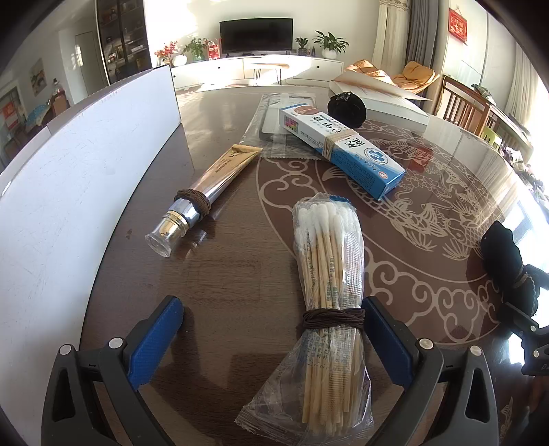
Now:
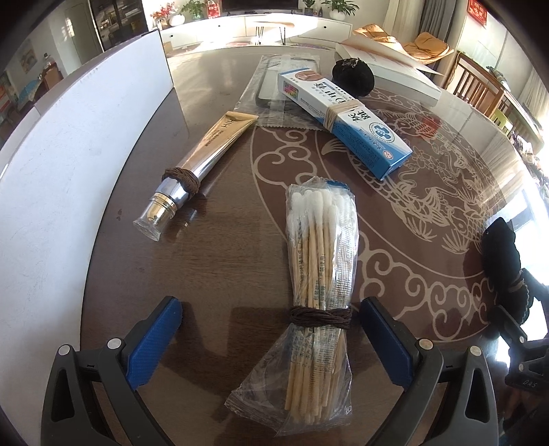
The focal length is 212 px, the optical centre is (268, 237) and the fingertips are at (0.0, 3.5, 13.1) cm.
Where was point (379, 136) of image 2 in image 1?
[373, 159]
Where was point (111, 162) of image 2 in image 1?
[122, 184]
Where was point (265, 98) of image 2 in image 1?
[267, 132]
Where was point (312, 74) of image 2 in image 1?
[310, 108]
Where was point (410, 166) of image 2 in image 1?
[405, 186]
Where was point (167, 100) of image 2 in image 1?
[175, 134]
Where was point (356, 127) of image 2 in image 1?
[352, 153]
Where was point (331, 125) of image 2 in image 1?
[329, 154]
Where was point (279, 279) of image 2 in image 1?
[289, 292]
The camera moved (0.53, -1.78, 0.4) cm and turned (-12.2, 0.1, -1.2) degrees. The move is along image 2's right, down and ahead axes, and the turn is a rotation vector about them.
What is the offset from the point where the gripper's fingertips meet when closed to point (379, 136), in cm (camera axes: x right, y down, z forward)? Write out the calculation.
Same point in image 1: (373, 159)
Lens distortion: too large to triangulate
Depth ≈ 14.0 cm
Right of the camera ≈ 8.9 cm
Down from the camera ≈ -8.2 cm
From the fingertips = (right, down, depth) - fingertips = (8.9, -8.2, 14.0) - (0.0, 3.5, 13.1) = (8.9, -11.7, 0.9) cm
Is that point where the fingertips would close? no
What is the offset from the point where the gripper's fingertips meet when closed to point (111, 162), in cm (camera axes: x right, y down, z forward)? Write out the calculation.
Same point in image 1: (122, 184)
Lens distortion: too large to triangulate
Depth ≈ 13.9 cm
Right of the camera ≈ -13.9 cm
Down from the camera ≈ -6.6 cm
From the fingertips = (right, down, depth) - fingertips = (-13.9, -6.6, 13.9) - (0.0, 3.5, 13.1) = (-13.9, -10.1, 0.8) cm
Is that point where the fingertips would close? no
